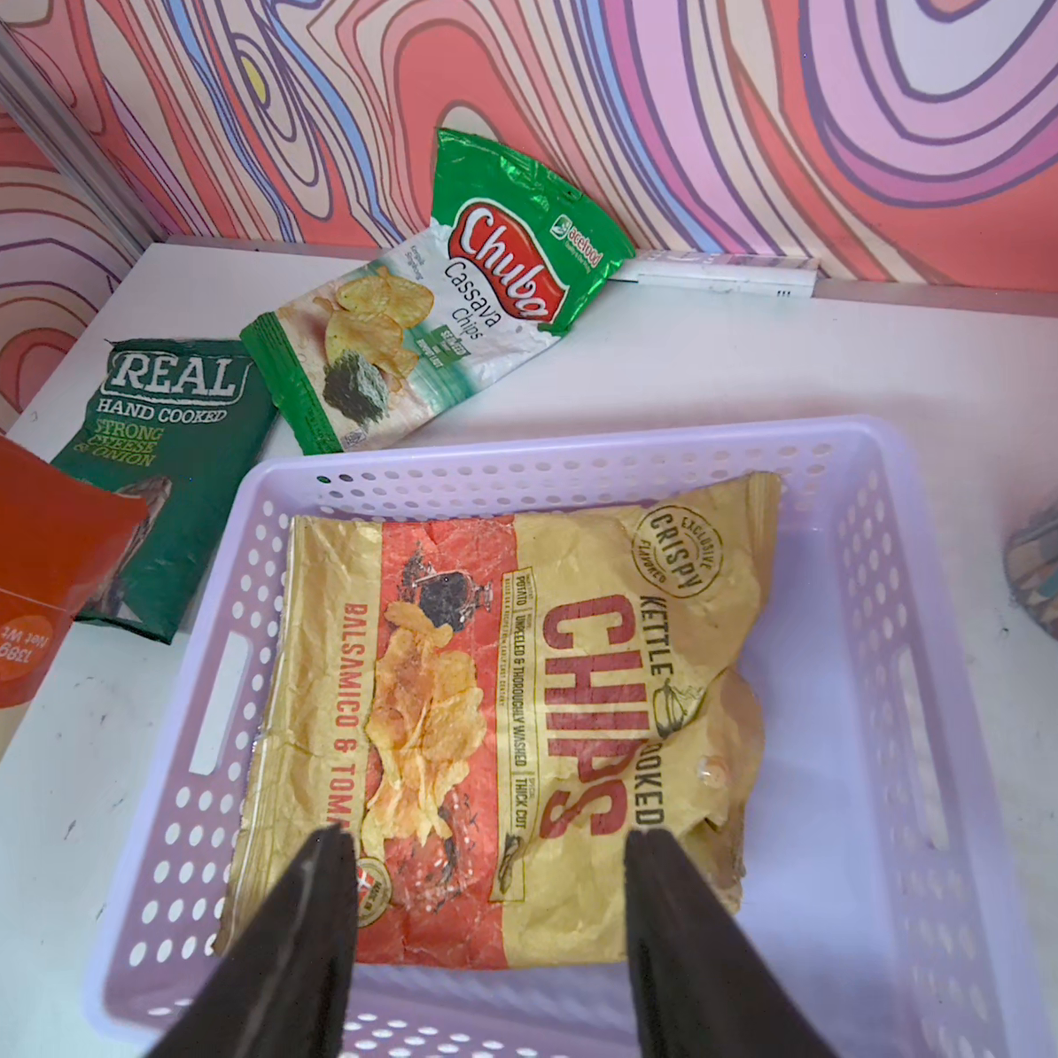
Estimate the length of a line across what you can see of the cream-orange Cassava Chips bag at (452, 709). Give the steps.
Actual size ≈ 25.5 cm
Edge pixels: (272, 697), (762, 732)
Size in pixels = sqrt((762 - 272)^2 + (732 - 697)^2) = 491 px
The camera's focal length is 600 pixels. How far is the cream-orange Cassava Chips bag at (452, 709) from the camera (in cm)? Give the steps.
Distance from the camera = focal length * actual size / size in pixels = 600 * 25.5 / 491 = 31.2 cm
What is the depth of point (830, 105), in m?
0.353
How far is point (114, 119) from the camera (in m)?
0.589
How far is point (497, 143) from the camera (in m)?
0.451
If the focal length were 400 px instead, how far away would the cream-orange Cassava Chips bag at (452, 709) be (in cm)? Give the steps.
Distance from the camera = focal length * actual size / size in pixels = 400 * 25.5 / 491 = 20.8 cm
